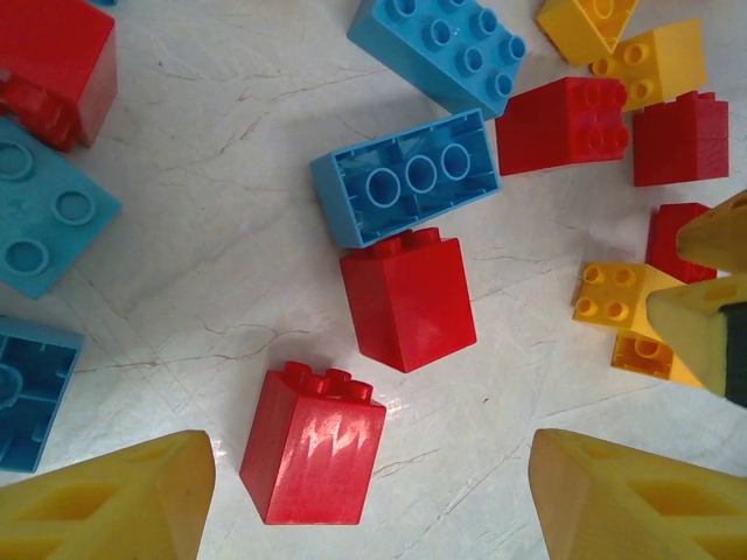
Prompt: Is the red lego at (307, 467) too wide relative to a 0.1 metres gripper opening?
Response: no

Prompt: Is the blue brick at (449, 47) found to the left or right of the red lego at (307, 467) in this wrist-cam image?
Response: right

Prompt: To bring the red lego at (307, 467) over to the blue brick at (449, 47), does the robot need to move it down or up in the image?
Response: up

